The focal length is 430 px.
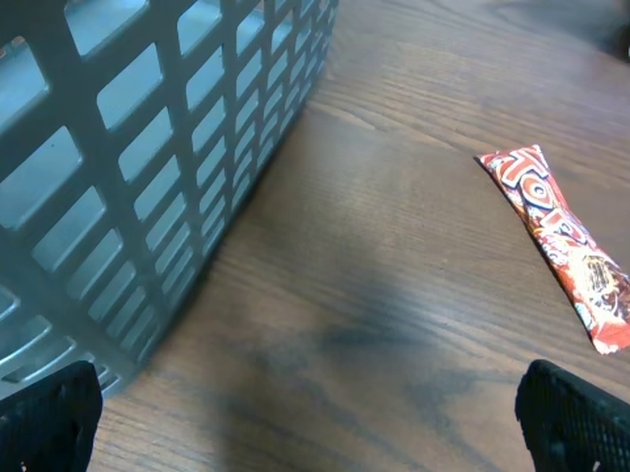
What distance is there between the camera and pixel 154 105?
14.1 centimetres

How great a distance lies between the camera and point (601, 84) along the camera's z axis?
0.440 m

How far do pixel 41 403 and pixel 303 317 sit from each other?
0.210 m

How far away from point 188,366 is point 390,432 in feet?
0.414

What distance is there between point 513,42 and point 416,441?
427 mm

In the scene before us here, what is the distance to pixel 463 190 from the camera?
0.349 metres

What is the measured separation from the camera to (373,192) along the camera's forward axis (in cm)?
34.0

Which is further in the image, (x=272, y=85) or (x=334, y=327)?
(x=334, y=327)

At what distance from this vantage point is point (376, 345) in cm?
27.4

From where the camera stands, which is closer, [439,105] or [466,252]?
[466,252]

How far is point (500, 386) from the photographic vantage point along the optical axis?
0.267 metres

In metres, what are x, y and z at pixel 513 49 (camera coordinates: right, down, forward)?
(0.213, -0.201, 0.461)

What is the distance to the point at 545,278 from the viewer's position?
31.1 centimetres

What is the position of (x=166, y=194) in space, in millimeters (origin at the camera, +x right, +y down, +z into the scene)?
(-63, -18, 179)

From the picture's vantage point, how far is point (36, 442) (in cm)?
7.5

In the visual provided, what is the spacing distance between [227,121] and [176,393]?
0.160m

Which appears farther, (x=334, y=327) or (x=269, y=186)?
(x=269, y=186)

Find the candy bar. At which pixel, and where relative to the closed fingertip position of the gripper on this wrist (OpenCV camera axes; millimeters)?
(572,249), offset (186, -24, 209)
